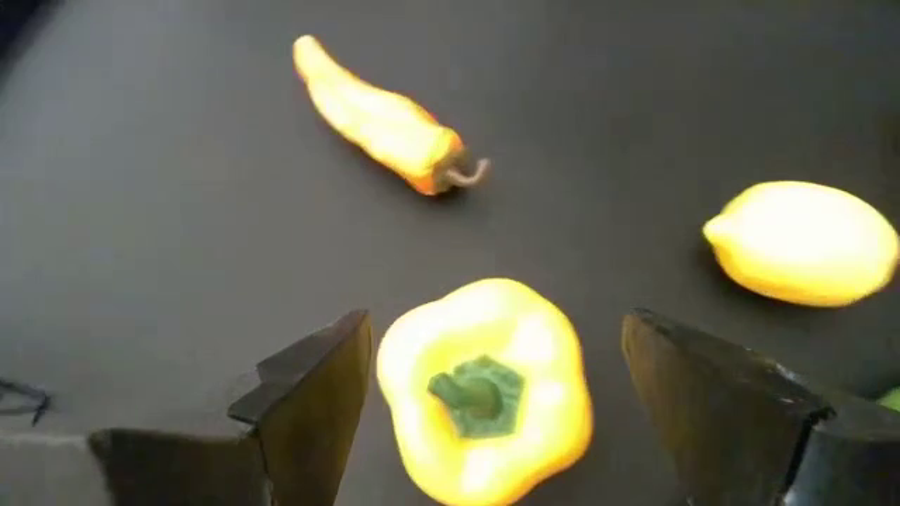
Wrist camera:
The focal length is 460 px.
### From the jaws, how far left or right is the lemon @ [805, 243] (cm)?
right: 13.1 cm

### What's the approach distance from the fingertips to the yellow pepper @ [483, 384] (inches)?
1.0 in

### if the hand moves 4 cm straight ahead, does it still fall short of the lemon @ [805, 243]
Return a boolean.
true

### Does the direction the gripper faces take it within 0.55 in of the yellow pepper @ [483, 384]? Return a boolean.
false

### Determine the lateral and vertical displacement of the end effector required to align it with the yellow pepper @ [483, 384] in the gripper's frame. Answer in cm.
left: 0.1 cm, down: 3.1 cm

